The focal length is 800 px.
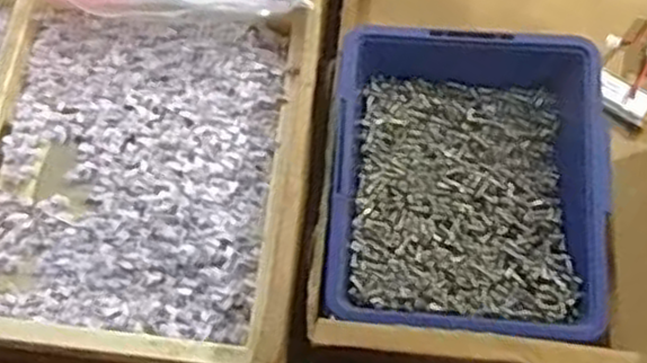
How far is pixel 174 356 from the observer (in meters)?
0.374

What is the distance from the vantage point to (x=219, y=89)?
0.427 metres

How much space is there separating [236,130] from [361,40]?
0.084 meters

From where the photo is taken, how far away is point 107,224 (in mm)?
406

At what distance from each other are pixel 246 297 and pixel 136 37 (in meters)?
0.160

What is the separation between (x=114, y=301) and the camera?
0.395 meters

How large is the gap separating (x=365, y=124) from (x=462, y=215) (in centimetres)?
6.5

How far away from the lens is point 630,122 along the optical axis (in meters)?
0.431

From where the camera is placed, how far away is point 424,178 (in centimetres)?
39.9

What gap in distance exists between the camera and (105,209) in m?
0.412

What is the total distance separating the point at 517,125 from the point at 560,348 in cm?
11.4

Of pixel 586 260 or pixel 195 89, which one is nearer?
pixel 586 260

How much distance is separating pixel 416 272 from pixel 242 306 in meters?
0.084

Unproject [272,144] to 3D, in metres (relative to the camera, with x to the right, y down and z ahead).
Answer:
(-0.027, -0.019, 0.411)

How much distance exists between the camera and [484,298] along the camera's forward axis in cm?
37.7

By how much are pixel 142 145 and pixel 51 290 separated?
0.285 ft

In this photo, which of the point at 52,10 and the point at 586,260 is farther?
the point at 52,10

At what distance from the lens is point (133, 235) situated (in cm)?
40.3

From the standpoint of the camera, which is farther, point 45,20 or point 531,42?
point 45,20

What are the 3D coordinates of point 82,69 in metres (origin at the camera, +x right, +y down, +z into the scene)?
(-0.135, -0.063, 0.441)

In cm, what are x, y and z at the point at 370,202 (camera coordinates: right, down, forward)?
(2.2, 0.9, 38.8)
